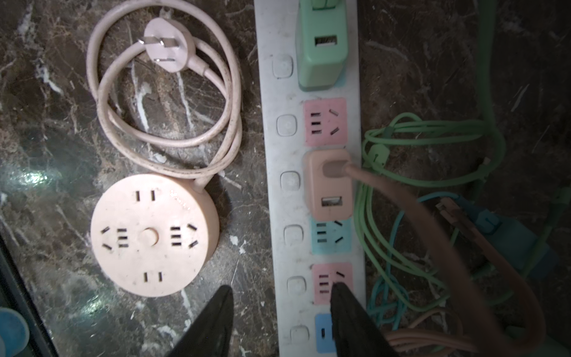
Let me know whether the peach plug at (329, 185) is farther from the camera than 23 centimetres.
no
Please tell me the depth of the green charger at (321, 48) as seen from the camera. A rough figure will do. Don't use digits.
eleven centimetres
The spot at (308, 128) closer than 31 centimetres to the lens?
yes
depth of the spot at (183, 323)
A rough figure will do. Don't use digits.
twenty-one centimetres
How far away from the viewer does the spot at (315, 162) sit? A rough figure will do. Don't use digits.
twelve centimetres
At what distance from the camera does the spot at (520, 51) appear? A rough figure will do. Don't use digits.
nineteen centimetres
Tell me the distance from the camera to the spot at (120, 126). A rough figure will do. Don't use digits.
eighteen centimetres
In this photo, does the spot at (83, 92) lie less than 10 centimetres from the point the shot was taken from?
no
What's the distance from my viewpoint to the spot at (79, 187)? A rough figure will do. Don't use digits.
twenty centimetres
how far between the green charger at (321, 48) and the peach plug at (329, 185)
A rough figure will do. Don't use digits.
seven centimetres
